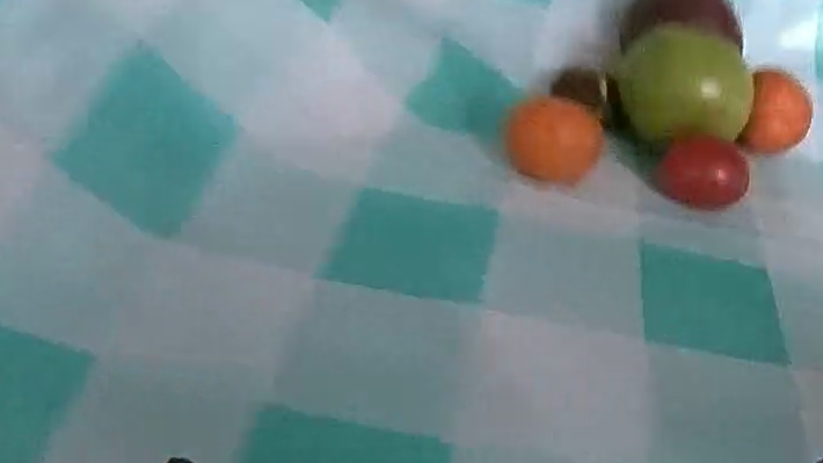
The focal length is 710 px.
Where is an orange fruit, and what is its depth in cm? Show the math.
Pixel: (553, 140)
Opposite edges: (505, 128), (603, 153)
Size in the image = √((603 - 505)² + (153 - 128)²) = 101 px
Physical size ≈ 4.2 cm
Distance from the camera = focal length × physical size / size in the image = 710 × 4.2 / 101 = 29.5 cm
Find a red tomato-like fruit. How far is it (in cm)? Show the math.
Pixel: (704, 172)
Opposite edges: (703, 137), (703, 210)
Size in the image = 210 - 137 = 73 px
Physical size ≈ 3.1 cm
Distance from the camera = focal length × physical size / size in the image = 710 × 3.1 / 73 = 30.2 cm
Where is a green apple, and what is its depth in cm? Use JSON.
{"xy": [684, 85], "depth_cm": 30.1}
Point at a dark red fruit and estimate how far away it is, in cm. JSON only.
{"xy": [684, 9], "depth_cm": 33.7}
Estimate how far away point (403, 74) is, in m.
0.317
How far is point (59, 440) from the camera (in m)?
0.169
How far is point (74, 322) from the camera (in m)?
0.200
